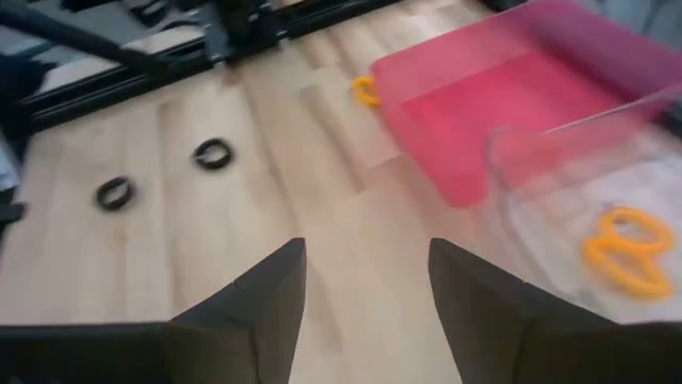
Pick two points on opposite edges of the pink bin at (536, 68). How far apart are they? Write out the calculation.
Physical span ≈ 25.5 cm
Opposite edges: (402, 146), (608, 22)
Span in the image = √((608 - 402)² + (146 - 22)²) = 240 px
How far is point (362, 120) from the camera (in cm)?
42.7
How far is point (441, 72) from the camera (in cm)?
42.2
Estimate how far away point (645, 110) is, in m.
0.31
